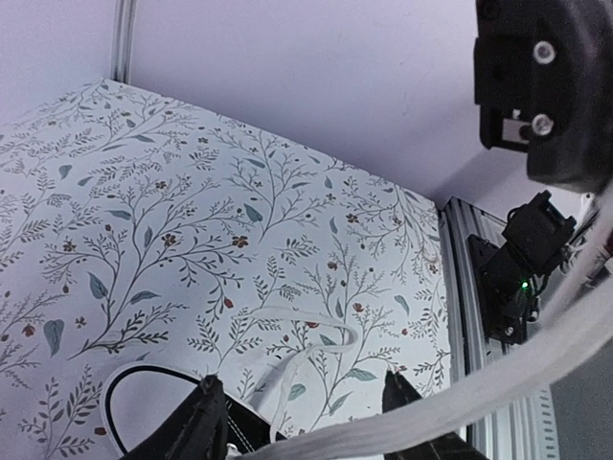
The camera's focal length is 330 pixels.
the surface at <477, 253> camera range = 17.8 inches
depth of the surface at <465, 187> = 22.5 inches
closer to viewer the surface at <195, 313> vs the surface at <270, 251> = the surface at <195, 313>
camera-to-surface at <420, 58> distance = 17.9 inches
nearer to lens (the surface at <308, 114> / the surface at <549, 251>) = the surface at <549, 251>
